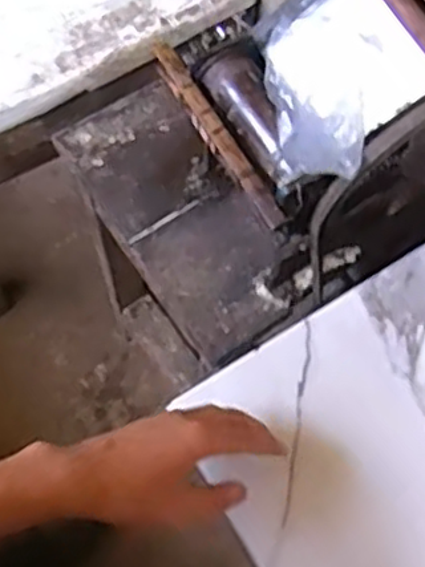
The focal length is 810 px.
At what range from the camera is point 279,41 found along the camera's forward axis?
79.0 centimetres

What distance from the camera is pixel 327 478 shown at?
2.149 ft

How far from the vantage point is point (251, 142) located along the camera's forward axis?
0.765m

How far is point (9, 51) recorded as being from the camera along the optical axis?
3.507ft

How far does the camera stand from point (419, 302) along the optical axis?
712 millimetres

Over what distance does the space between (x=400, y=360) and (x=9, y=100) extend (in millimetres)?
626

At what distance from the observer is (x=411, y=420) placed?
67.2 centimetres

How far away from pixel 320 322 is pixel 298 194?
0.119m

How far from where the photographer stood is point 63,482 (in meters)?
0.512

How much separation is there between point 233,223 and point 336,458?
15.31 inches

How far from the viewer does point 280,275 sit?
94.4cm

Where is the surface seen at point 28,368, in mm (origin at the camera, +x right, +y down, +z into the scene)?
(-331, 148, 1544)

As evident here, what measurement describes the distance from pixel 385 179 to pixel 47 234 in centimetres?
94.3

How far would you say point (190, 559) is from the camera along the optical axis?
140.9 centimetres

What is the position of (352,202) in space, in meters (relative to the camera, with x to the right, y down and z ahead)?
(0.134, -0.078, 0.765)

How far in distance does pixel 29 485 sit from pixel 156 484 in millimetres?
86

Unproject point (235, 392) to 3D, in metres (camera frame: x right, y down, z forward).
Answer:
(0.020, 0.086, 0.672)
